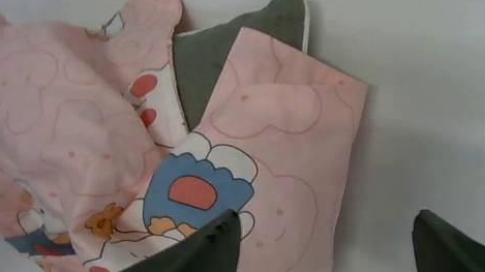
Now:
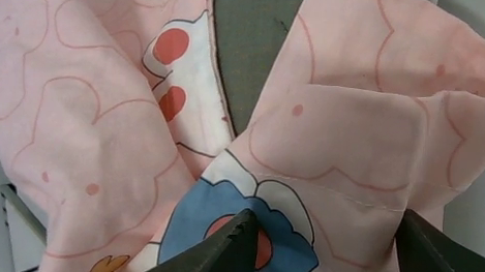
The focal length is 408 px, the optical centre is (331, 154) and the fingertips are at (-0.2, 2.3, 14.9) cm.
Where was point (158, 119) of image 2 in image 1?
[141, 124]
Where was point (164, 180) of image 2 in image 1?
[148, 157]
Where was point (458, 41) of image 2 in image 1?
[318, 71]
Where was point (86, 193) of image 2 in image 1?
[103, 158]
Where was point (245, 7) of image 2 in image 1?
[194, 59]
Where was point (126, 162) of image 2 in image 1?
[125, 144]
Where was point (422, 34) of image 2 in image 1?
[298, 66]
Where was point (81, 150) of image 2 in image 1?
[94, 136]
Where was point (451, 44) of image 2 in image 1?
[314, 72]
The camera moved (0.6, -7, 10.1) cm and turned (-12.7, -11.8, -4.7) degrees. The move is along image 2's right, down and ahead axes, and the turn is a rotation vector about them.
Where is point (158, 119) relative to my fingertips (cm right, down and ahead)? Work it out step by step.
Match in image 1: (141, 124)
Lens distortion: small
Without the rotation = (141, 124) rotated by (12.7, 11.8, 4.7) degrees = (236, 23)
Shift in y = 23 - 119 = -96 px
Pixels from centre = 23 - 154 = -131 px
Depth = (focal length · move down - pixels from centre · move ahead) / shift = (408 · (-7) - (-131) · 10.1) / (-96) = (-2856 - (-1323.1)) / (-96) = -1532.9 / (-96) = 16.0 cm
Right of the camera = (x - centre x) · depth / focal length = (158 - 331) · 16.0 / 408 = -6.8 cm
Down from the camera = (y - centre y) · depth / focal length = (119 - 154) · 16.0 / 408 = -1.4 cm
From the fingertips = (right, down, depth) - fingertips = (-6.8, -1.4, 16.0) - (-0.2, 2.3, 14.9) = (-6.6, -3.7, 1.1) cm
Between the fingers? no
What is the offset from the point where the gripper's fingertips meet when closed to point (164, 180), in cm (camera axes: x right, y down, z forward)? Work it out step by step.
Match in image 1: (148, 157)
Lens distortion: small
Without the rotation = (148, 157) rotated by (12.7, 11.8, 4.7) degrees = (242, 57)
Shift in y = 57 - 180 = -123 px
Pixels from centre = 57 - 154 = -97 px
Depth = (focal length · move down - pixels from centre · move ahead) / shift = (408 · (-7) - (-97) · 10.1) / (-123) = (-2856 - (-979.7)) / (-123) = -1876.3 / (-123) = 15.3 cm
Right of the camera = (x - centre x) · depth / focal length = (164 - 331) · 15.3 / 408 = -6.3 cm
Down from the camera = (y - centre y) · depth / focal length = (180 - 154) · 15.3 / 408 = 1.0 cm
From the fingertips = (right, down, depth) - fingertips = (-6.3, 1.0, 15.3) - (-0.2, 2.3, 14.9) = (-6.1, -1.3, 0.4) cm
Between the fingers? no
